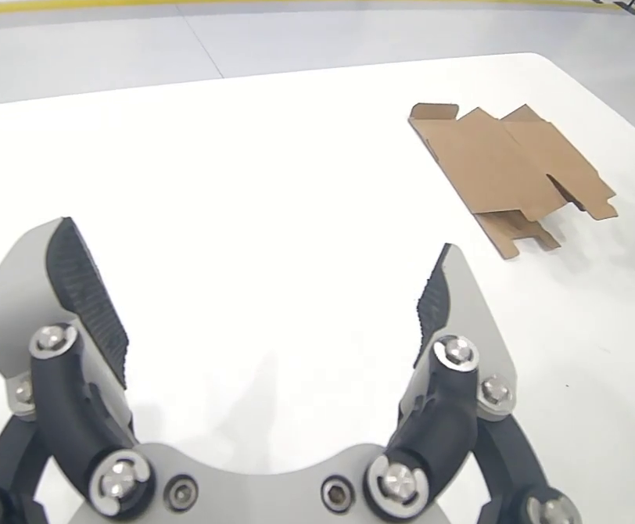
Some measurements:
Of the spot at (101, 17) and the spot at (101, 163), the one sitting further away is the spot at (101, 17).
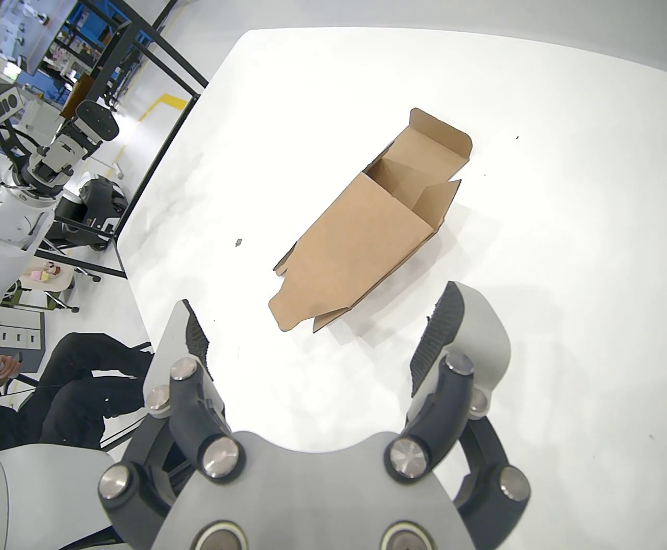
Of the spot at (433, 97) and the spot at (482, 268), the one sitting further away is the spot at (433, 97).
